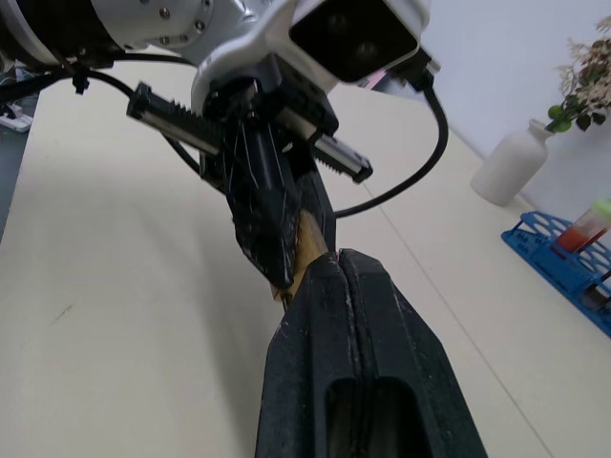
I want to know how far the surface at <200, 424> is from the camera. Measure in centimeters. 22.2 cm
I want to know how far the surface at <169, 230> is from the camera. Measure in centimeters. 32.7 cm
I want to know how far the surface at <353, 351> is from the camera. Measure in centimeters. 6.2 cm
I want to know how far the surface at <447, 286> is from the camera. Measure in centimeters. 40.9 cm
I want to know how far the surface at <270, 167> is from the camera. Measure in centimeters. 13.3 cm
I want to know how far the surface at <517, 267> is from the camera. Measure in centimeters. 52.4 cm
